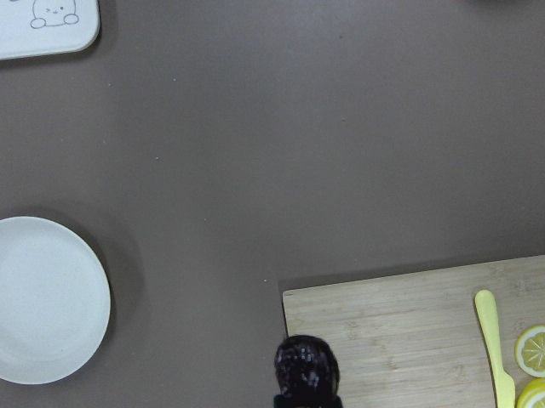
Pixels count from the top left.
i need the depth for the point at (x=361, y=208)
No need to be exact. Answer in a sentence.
The distance from the camera to the point at (x=361, y=208) is 18 in.

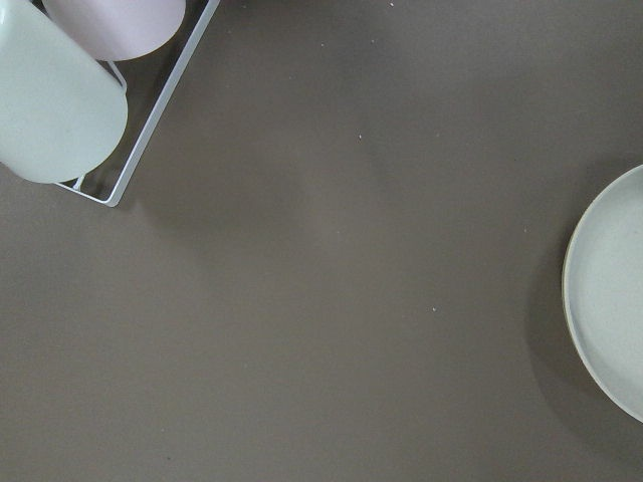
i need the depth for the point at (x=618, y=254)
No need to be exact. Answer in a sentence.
The distance from the camera to the point at (x=618, y=254) is 14 in.

